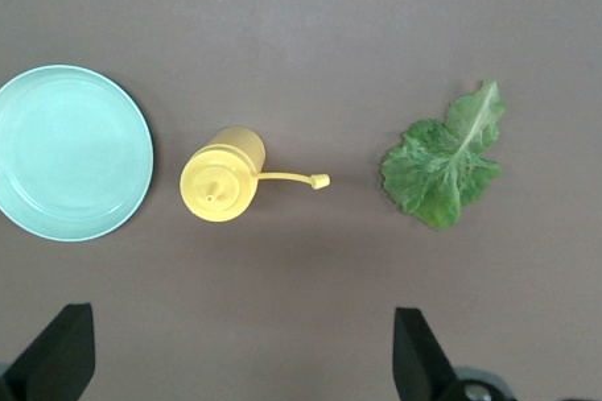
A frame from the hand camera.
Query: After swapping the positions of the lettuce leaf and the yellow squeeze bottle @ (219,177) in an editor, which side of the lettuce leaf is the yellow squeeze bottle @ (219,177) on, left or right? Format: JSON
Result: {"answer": "right"}
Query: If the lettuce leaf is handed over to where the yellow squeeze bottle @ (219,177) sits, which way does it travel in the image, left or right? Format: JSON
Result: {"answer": "left"}
